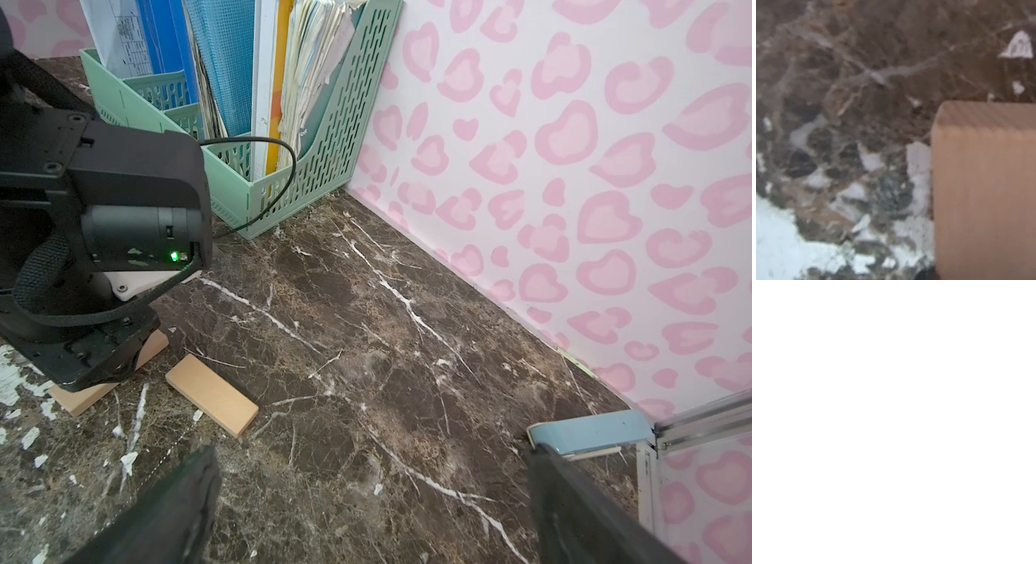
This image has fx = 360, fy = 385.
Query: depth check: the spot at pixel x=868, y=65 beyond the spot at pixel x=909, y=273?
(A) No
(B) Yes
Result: A
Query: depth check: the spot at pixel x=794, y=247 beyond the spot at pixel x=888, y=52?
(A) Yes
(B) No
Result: A
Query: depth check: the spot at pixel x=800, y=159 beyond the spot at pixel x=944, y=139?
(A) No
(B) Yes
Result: B
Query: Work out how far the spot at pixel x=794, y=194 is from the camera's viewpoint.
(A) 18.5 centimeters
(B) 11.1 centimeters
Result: B
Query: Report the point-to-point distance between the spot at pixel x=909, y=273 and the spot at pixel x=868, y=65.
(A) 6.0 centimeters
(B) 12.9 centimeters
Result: A
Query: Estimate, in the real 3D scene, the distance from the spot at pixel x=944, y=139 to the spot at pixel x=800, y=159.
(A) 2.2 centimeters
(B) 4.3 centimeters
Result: B
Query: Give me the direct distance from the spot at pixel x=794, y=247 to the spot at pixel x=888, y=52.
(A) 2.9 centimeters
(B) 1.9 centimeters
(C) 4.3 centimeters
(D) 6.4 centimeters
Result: D
